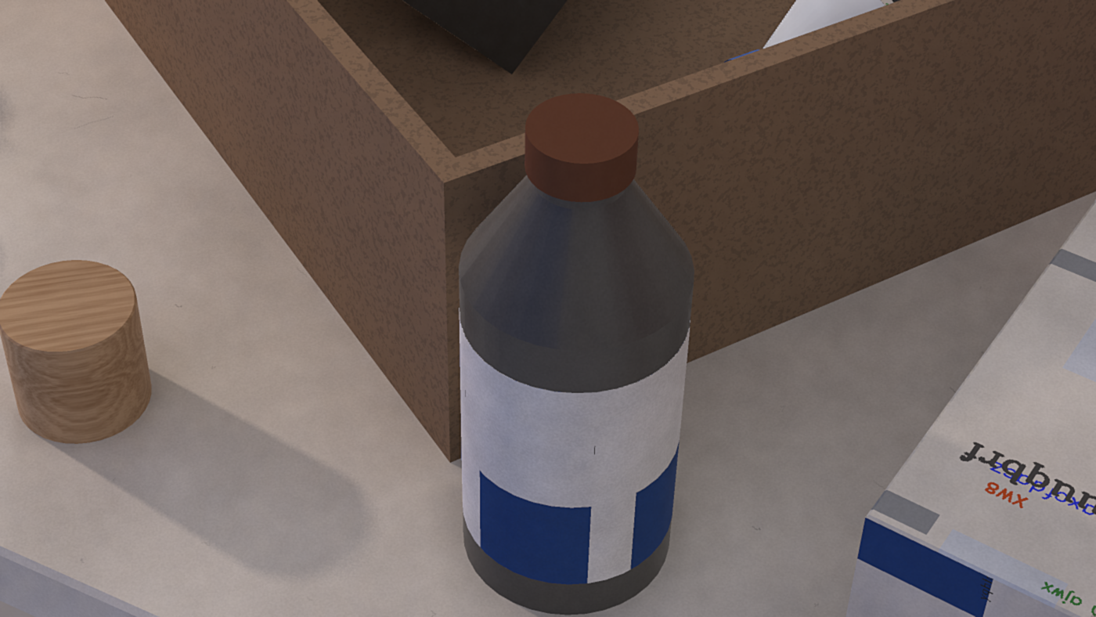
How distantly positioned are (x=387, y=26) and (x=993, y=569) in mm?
400

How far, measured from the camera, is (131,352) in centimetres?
64.7

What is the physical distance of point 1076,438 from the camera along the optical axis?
0.56 m

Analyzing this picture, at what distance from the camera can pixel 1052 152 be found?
2.396 ft

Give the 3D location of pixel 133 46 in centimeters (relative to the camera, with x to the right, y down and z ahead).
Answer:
(-17.2, -10.9, 82.0)

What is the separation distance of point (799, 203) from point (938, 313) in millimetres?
80

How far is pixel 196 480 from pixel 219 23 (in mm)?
171

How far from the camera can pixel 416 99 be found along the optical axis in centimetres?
79.3

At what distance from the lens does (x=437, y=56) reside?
81.4cm

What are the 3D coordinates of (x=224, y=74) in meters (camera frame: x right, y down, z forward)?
(-0.119, -0.086, 0.727)

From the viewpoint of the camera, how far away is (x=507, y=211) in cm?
53.9

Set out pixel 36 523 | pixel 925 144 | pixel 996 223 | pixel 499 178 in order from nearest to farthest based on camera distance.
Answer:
1. pixel 499 178
2. pixel 36 523
3. pixel 925 144
4. pixel 996 223

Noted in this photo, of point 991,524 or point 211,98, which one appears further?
point 211,98

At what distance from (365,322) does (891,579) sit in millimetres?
217

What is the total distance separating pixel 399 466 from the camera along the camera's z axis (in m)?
0.65

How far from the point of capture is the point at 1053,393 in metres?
0.58

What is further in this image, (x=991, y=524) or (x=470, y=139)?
(x=470, y=139)

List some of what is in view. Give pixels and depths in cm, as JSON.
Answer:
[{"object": "cylinder", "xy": [75, 351], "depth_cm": 62.9}]
